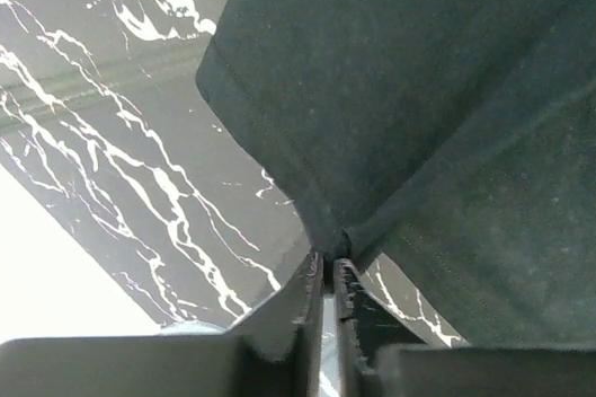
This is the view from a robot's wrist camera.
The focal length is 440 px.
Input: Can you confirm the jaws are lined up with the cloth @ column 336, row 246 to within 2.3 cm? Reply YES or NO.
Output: NO
